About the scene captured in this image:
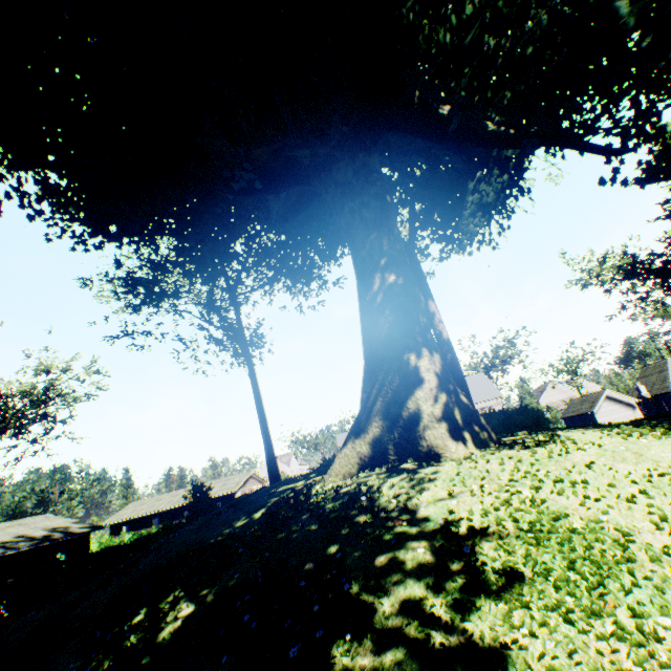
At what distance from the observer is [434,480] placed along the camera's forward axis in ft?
21.7

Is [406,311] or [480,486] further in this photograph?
[406,311]

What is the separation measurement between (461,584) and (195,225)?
9.54 m

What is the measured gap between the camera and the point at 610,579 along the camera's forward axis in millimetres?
3291

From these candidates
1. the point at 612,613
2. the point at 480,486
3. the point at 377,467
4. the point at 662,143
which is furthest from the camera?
the point at 662,143

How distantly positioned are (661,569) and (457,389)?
576 centimetres

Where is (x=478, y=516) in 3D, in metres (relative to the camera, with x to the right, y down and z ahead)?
(2.13, 2.70, 5.00)

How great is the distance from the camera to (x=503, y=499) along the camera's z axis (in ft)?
16.5

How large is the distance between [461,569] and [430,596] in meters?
0.51

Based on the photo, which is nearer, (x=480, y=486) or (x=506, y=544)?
(x=506, y=544)

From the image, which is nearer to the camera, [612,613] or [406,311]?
[612,613]

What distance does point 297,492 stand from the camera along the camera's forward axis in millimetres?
9281

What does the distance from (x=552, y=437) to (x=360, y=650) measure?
6.47 metres

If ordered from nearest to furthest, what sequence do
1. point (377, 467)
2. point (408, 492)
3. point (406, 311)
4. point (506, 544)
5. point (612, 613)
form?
1. point (612, 613)
2. point (506, 544)
3. point (408, 492)
4. point (377, 467)
5. point (406, 311)

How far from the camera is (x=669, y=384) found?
1774 inches

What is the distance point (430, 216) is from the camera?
14.9 m

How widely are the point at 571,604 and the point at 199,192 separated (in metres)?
10.6

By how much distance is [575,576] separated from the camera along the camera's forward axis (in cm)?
352

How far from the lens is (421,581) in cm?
420

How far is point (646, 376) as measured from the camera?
51875 millimetres

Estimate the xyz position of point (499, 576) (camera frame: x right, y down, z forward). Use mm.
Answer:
(1895, 2779, 3875)

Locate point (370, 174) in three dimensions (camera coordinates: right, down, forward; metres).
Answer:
(1.14, -5.21, 10.85)

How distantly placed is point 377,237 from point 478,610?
343 inches
